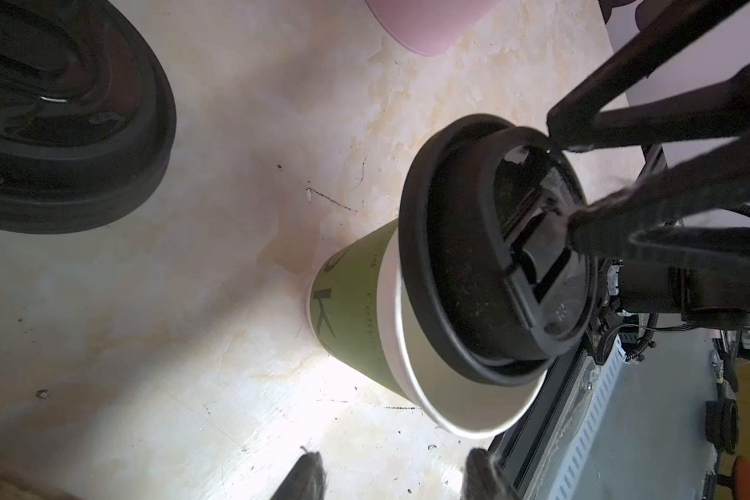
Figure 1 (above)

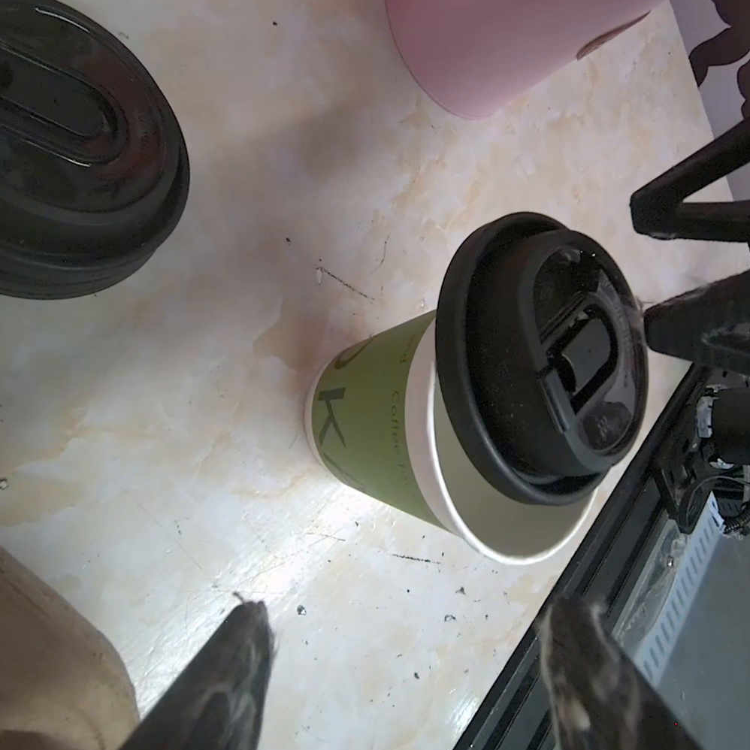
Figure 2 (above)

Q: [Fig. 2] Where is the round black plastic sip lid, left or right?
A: Left
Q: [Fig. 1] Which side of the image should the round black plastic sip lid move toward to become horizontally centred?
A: Left
